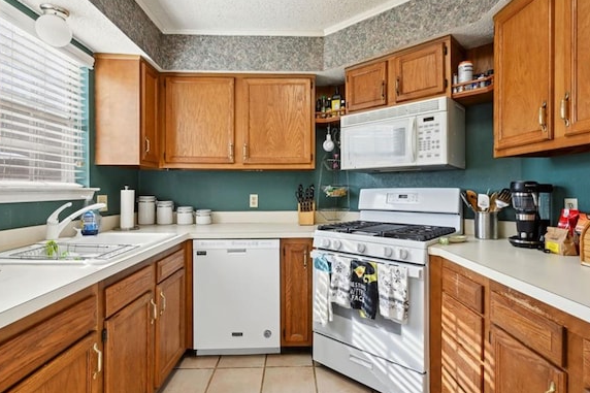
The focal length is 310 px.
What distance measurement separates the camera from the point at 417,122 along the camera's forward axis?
1975 mm

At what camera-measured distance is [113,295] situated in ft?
4.34

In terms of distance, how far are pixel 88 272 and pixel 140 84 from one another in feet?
5.06

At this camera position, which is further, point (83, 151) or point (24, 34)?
point (83, 151)

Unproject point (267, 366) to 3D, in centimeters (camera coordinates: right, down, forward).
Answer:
(-18, 115, 216)

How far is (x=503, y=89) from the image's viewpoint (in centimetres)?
159

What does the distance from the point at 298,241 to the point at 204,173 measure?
111 centimetres

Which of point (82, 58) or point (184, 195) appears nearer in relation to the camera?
point (82, 58)

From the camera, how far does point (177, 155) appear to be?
2494 millimetres

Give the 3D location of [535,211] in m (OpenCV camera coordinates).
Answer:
(1.18, 0.08, 1.53)

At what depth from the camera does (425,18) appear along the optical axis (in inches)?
74.9

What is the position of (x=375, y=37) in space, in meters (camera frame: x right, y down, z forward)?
(0.55, -1.09, 2.12)

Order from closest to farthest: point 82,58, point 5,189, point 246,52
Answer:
point 5,189
point 82,58
point 246,52

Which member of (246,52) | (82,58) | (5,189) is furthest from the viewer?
(246,52)

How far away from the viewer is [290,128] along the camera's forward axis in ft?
8.19

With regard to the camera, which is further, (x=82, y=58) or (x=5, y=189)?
(x=82, y=58)

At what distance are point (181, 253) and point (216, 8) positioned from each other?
1.66 metres

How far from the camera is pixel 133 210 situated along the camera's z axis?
7.97 feet

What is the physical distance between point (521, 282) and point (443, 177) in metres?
1.29

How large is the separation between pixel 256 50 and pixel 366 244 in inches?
66.4

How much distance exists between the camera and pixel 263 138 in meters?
2.50

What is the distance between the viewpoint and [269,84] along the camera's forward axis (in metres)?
2.48

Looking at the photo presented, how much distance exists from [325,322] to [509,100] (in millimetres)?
1616
